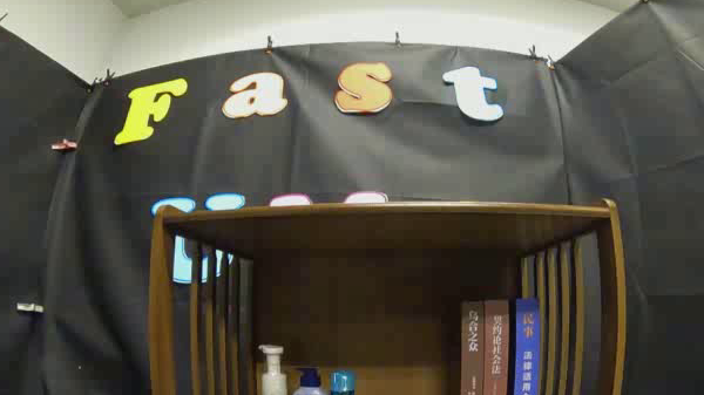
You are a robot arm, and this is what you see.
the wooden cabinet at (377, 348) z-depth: 678 mm.
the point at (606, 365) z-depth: 335 mm.
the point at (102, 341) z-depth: 996 mm.
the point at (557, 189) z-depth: 1211 mm.
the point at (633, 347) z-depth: 778 mm.
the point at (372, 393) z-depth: 644 mm.
